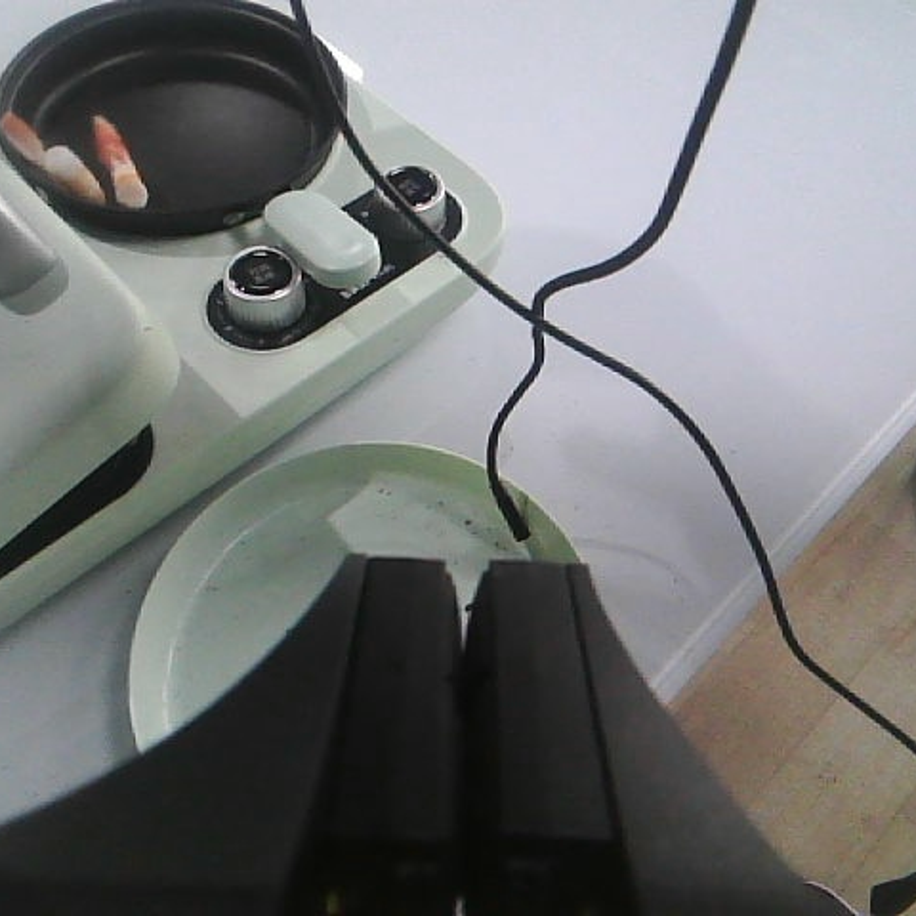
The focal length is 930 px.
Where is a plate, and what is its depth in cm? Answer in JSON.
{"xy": [262, 552], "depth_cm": 40.4}
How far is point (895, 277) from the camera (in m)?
0.529
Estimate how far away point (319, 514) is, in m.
0.417
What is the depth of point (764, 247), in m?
0.536
